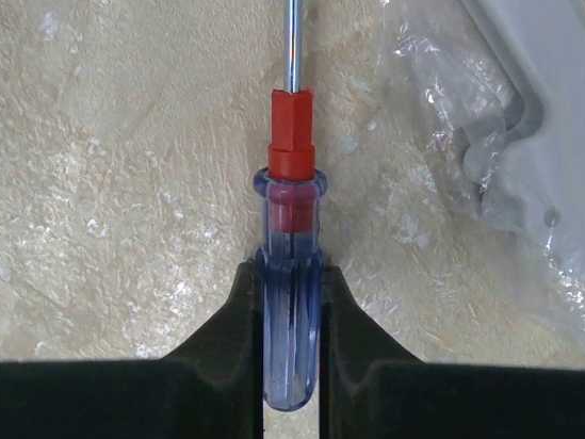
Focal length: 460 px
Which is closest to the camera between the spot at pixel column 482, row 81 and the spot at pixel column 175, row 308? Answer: The spot at pixel column 482, row 81
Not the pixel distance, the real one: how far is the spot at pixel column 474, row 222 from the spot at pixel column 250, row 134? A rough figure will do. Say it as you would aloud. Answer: Seven centimetres
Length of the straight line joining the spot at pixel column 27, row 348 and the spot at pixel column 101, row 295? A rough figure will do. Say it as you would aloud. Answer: Four centimetres
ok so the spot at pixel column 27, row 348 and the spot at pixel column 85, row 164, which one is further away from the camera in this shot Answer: The spot at pixel column 27, row 348
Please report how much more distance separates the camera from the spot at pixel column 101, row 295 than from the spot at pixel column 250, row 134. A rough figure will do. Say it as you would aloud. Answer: Two centimetres
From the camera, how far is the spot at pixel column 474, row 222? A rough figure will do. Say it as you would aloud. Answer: Fifteen centimetres
